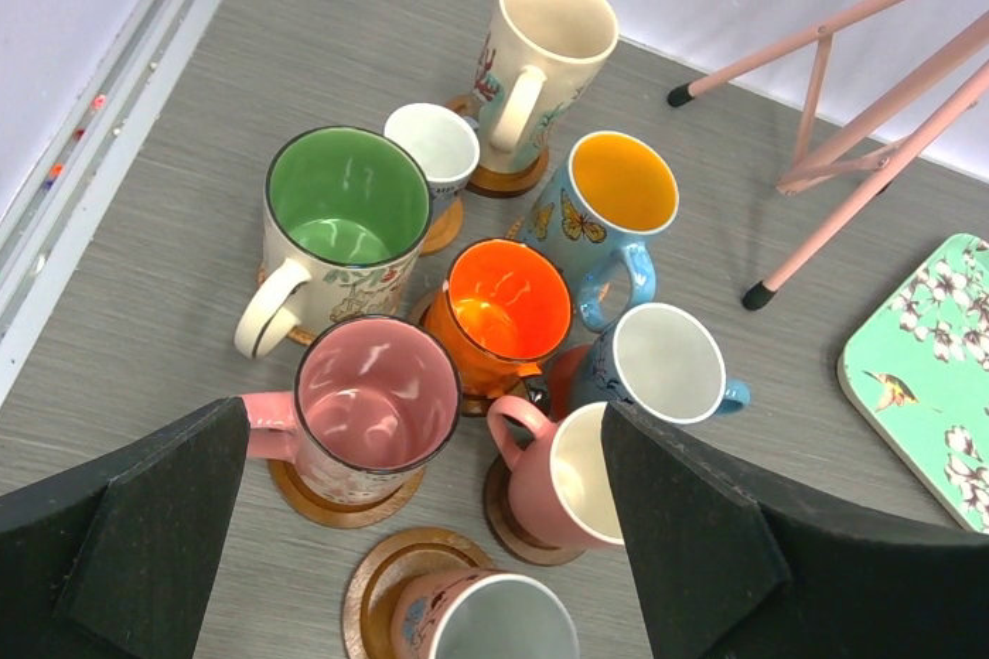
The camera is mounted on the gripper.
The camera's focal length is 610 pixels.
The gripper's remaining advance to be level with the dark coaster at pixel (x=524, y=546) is 0.079 m.
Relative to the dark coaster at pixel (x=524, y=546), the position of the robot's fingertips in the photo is higher.
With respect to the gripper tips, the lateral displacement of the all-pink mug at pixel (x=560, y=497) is 0.073 m right.
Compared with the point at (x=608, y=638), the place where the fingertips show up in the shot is higher.
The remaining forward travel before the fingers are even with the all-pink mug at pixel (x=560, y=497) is 0.067 m.
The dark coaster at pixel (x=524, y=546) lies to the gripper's right.
